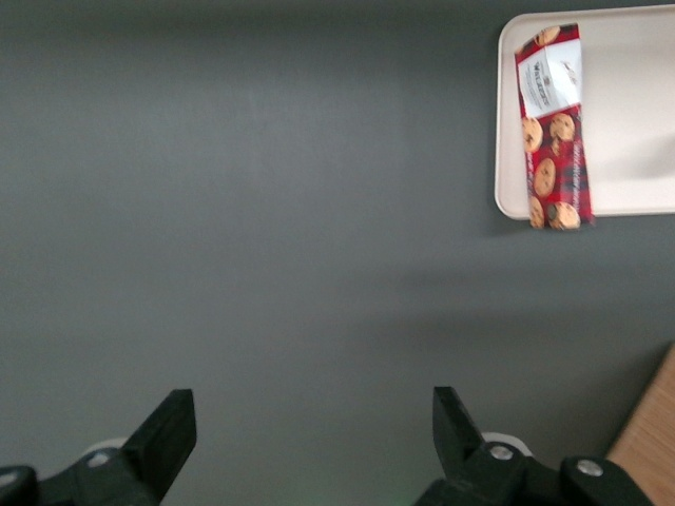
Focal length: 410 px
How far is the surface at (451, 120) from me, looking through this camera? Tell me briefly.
About 56cm.
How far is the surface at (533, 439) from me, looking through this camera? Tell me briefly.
About 65cm.
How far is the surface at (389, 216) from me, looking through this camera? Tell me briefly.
About 59cm.
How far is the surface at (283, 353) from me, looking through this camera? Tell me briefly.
About 64cm.
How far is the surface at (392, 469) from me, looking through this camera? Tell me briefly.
About 67cm.
